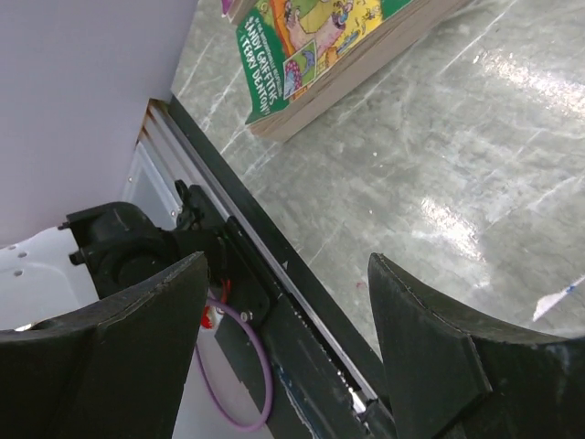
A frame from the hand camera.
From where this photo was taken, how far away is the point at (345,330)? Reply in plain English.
The z-distance from the camera to the point at (345,330) is 30cm.
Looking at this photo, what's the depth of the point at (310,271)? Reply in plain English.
The image puts the point at (310,271) at a depth of 33cm.
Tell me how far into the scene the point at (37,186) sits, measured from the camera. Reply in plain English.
The depth of the point at (37,186) is 54cm.
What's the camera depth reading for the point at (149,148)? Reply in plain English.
Judging by eye, the point at (149,148) is 56cm from the camera.
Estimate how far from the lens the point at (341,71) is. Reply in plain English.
The depth of the point at (341,71) is 27cm.
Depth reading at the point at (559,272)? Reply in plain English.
From the lens, the point at (559,272) is about 19cm away.
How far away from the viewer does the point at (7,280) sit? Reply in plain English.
The point at (7,280) lies at roughly 26cm from the camera.
